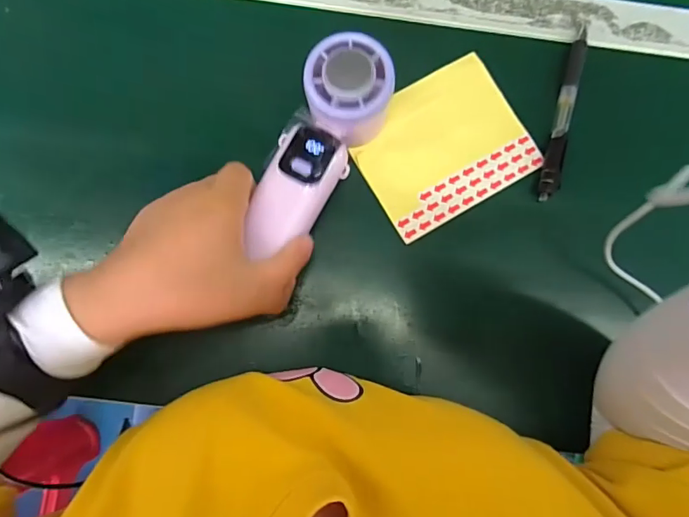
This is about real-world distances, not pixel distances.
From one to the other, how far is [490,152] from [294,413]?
23.2cm

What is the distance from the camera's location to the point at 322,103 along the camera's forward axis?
29.2cm

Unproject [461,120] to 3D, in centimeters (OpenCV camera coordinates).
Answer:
(8.5, -10.0, 34.5)

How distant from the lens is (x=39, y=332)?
228 millimetres

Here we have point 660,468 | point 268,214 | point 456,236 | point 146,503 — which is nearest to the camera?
point 146,503

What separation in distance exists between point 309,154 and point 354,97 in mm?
45

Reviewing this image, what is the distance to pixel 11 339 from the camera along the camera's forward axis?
0.225 meters

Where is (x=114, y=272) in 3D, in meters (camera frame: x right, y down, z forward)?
(-0.121, 0.007, 0.247)

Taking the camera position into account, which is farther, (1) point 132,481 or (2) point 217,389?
(2) point 217,389

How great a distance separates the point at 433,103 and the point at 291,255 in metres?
0.159

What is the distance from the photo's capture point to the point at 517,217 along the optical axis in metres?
0.423

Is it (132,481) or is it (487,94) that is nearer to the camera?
(132,481)

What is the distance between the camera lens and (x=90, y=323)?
22.8 centimetres

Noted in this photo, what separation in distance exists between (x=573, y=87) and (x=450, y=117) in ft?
0.307

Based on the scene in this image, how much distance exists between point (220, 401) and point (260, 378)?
2.6 cm

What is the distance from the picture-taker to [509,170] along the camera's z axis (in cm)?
34.2

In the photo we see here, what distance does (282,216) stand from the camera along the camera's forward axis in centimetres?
29.5

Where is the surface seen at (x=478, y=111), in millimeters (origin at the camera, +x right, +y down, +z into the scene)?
(99, -108, 347)

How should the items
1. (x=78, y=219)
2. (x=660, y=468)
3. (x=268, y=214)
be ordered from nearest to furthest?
1. (x=660, y=468)
2. (x=268, y=214)
3. (x=78, y=219)

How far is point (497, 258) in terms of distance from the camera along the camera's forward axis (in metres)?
0.439

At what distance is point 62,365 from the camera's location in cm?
23.2

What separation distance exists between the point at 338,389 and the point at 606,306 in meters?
0.235
